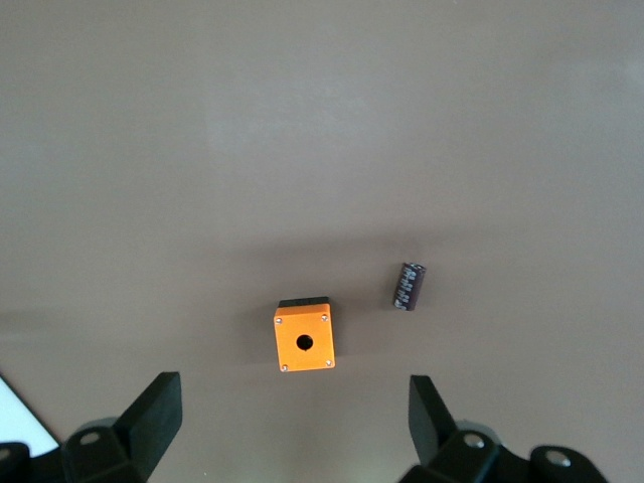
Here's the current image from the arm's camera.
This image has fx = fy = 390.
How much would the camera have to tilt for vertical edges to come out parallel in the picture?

79 degrees

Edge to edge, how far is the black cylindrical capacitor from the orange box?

9 centimeters

